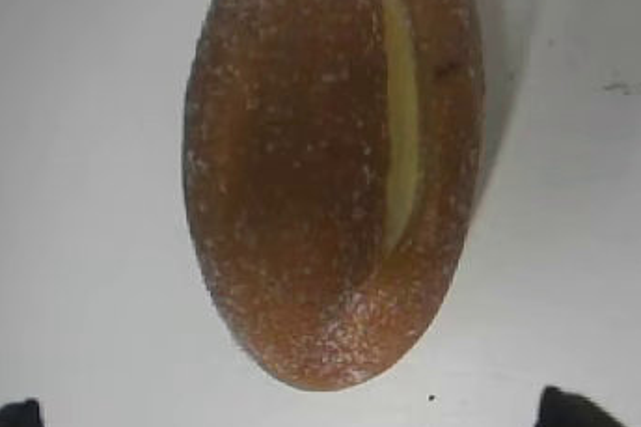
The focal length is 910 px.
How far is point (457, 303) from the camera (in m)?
0.232
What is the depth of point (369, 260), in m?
0.180
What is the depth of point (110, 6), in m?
0.247
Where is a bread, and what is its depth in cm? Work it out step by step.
Pixel: (334, 118)
Opposite edges: (184, 118), (480, 132)
Size in pixels = sqrt((480 - 184)^2 + (132 - 118)^2) = 296 px
Real size ≈ 6.1 cm
Distance = focal length * real size / size in pixels = 910 * 6.1 / 296 = 18.8 cm
